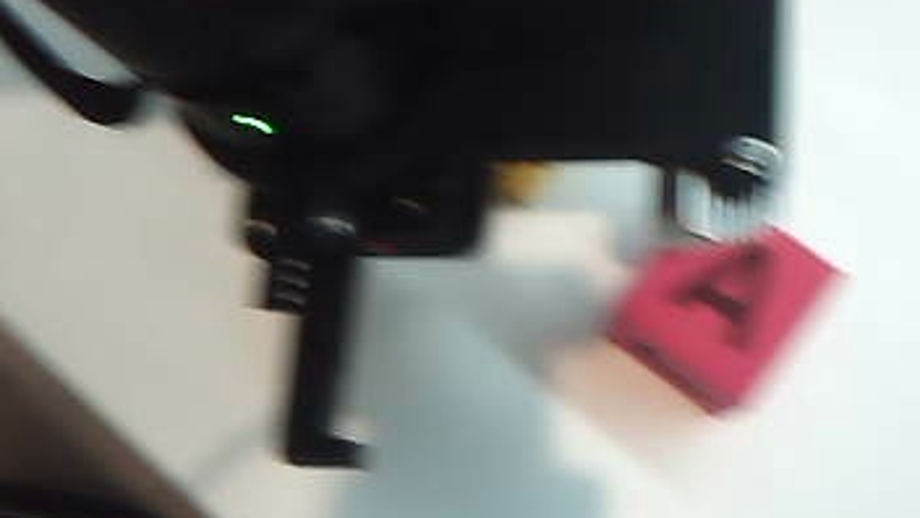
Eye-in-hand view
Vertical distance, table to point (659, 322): 0.050m
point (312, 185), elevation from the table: 0.154m
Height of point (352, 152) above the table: 0.165m
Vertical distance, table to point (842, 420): 0.000m
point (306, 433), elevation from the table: 0.146m
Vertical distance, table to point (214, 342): 0.000m
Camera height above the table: 0.394m
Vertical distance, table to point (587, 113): 0.167m
